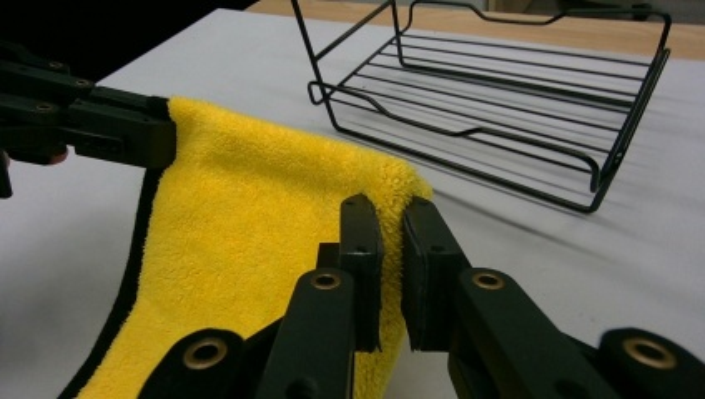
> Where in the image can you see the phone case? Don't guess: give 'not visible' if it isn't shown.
not visible
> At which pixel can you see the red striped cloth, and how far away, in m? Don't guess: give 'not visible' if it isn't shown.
not visible
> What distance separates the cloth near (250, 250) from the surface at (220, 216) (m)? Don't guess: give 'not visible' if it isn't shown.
around 0.022 metres
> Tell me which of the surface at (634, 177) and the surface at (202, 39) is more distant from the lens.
the surface at (202, 39)
